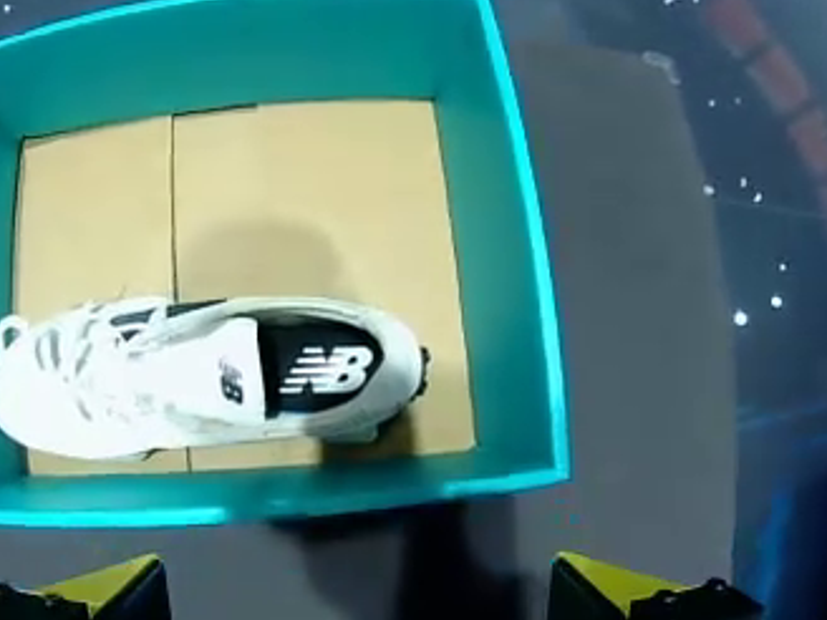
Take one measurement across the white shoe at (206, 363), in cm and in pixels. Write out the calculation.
Actual span ≈ 8.1 cm
Opposite edges: (202, 304), (214, 448)
Span in the image = √((214 - 202)² + (448 - 304)²) = 144 px
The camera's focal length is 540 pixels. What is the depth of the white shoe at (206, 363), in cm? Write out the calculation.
Depth = focal length · actual span / span in the image = 540 · 8.1 / 144 = 30.4 cm
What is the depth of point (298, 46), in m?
0.31
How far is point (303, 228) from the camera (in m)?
0.39
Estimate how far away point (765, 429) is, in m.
0.43
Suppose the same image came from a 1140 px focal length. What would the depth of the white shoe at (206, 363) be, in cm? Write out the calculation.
Depth = focal length · actual span / span in the image = 1140 · 8.1 / 144 = 64.1 cm
